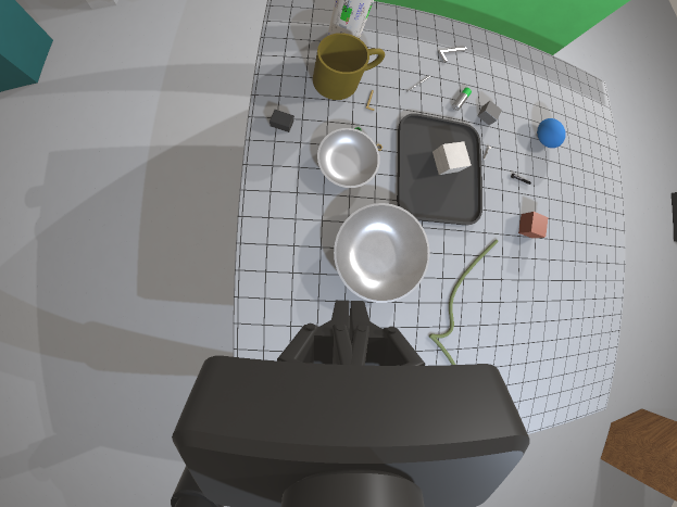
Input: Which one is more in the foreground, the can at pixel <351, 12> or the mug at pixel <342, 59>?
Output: The can
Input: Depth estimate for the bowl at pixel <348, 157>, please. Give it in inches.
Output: 19.0 inches
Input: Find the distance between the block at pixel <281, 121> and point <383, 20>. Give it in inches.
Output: 11.1 inches
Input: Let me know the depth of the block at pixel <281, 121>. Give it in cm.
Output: 45.0 centimeters
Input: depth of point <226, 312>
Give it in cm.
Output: 126.0 centimeters
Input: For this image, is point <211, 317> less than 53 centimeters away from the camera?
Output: No
